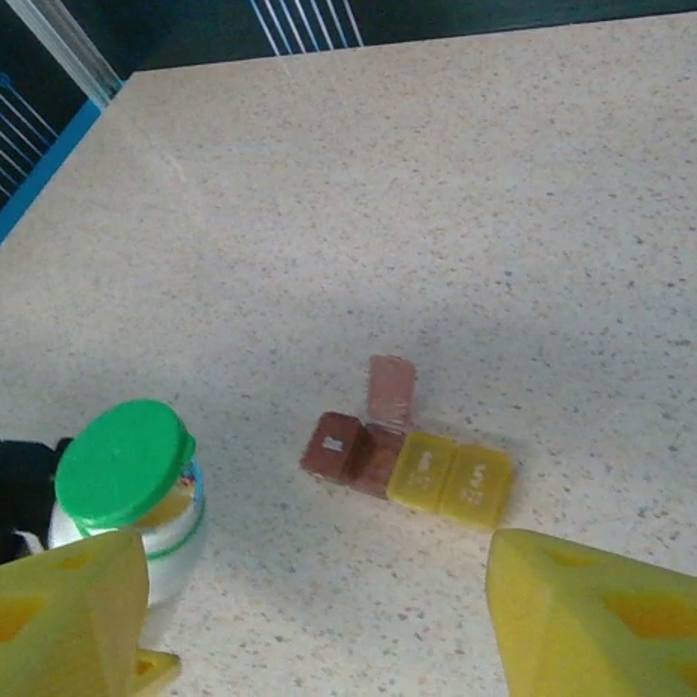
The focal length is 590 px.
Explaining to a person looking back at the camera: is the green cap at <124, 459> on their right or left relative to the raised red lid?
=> Right
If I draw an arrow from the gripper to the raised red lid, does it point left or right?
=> Right
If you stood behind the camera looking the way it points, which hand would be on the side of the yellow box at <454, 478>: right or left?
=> Right
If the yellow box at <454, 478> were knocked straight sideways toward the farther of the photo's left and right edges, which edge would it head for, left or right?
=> Left
